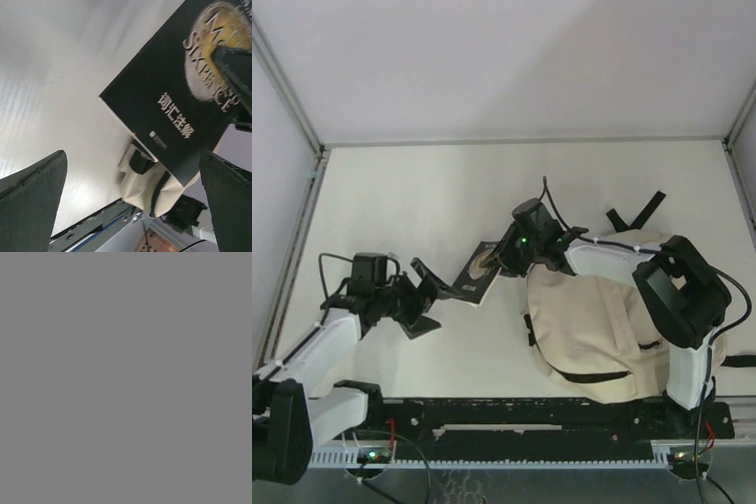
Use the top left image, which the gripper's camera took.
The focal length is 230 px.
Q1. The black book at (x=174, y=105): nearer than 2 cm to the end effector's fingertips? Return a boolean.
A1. False

